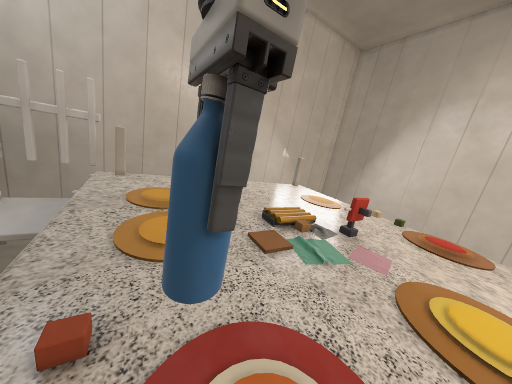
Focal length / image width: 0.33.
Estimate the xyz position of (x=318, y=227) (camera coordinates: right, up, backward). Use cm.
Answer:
(28.6, -16.2, -86.2)

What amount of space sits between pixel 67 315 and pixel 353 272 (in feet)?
2.213

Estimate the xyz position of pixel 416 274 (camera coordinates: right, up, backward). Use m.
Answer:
(0.550, -0.283, -0.646)

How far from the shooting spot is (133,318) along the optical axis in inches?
12.78

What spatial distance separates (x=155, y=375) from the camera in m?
0.250

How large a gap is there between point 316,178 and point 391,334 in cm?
300.7

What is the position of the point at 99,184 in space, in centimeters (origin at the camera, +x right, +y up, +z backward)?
(-76.4, 3.7, -91.9)

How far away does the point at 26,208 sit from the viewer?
3.308ft

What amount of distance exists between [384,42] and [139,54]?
304.9 cm

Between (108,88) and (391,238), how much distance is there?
2.334 meters

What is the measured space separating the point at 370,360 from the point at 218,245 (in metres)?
0.369

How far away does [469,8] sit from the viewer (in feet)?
6.062

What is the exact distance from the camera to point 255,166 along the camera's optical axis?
2569 millimetres

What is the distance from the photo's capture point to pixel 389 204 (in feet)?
8.182

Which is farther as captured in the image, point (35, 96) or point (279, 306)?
point (35, 96)

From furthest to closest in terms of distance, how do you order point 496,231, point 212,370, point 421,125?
point 421,125
point 496,231
point 212,370

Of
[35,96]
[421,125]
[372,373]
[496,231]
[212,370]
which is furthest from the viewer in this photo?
[421,125]

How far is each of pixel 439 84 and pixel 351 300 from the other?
2859 mm

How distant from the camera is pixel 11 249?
1.362 m

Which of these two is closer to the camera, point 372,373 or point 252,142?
point 252,142

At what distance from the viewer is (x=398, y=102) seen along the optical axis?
2441 mm

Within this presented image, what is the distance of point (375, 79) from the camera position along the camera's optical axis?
8.828 feet

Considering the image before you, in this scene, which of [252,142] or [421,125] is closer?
[252,142]
